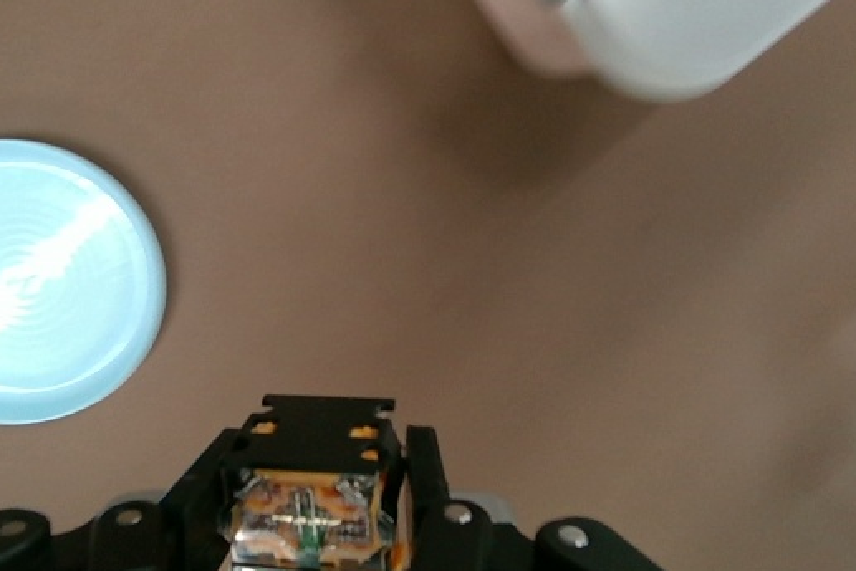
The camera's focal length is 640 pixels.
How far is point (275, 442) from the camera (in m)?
0.135
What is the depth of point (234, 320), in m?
0.453
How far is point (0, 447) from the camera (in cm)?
43.6
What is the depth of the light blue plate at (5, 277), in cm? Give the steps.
Real span ≈ 18.4 cm
Opposite edges: (6, 141), (6, 422)
Span in pixels = 422 - 141 = 281 px
Depth = focal length × real span / span in pixels = 640 × 18.4 / 281 = 41.9 cm
